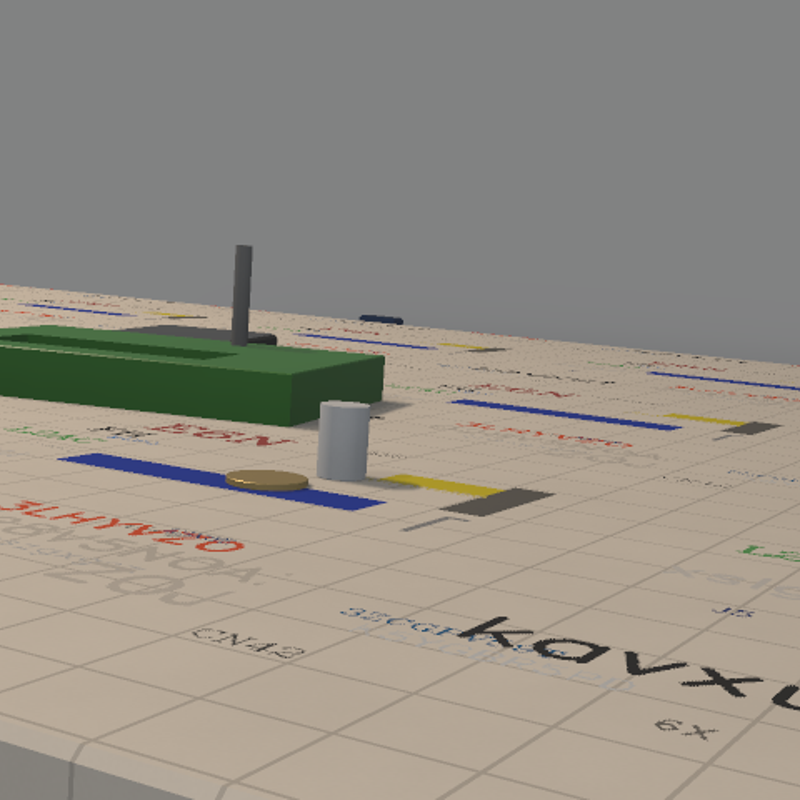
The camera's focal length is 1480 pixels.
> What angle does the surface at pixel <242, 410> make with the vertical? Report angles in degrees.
0
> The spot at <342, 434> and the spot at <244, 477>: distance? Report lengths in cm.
3
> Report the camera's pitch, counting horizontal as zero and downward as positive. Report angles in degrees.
7
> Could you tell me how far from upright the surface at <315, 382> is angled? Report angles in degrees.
0
